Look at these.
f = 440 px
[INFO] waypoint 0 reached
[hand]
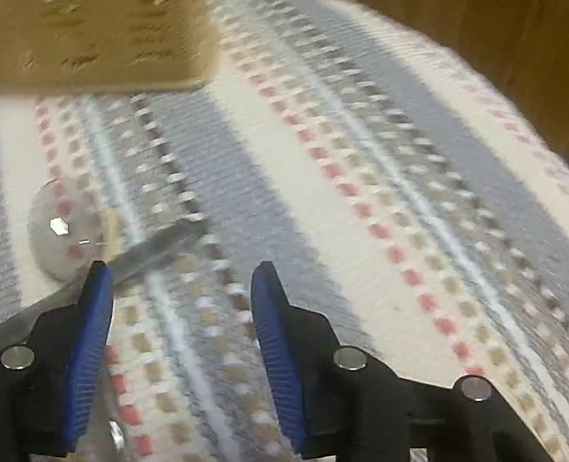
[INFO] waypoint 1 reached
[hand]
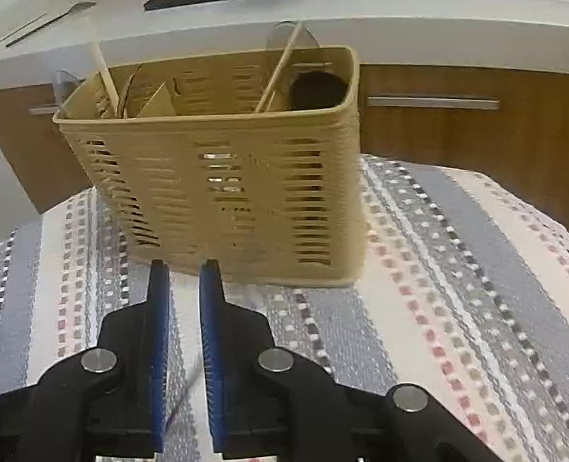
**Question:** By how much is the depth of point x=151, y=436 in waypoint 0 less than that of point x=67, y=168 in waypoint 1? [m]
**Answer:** 0.495 meters

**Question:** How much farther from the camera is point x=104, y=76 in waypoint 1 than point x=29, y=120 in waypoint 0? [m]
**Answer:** 0.061 meters

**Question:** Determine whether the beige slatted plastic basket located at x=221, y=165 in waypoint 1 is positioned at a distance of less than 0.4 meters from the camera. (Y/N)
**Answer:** Y

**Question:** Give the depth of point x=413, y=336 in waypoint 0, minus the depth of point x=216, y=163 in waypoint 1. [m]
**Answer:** -0.062 meters

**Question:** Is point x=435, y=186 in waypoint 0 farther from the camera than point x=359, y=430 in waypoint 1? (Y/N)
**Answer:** Y

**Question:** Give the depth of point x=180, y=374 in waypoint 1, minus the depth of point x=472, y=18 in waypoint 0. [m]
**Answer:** -0.154 meters

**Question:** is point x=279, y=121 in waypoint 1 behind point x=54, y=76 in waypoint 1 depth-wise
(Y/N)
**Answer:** N

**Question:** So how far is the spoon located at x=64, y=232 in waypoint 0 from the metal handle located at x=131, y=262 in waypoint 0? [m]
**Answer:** 0.038 meters

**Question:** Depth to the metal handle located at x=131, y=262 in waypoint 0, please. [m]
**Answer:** 0.178 meters

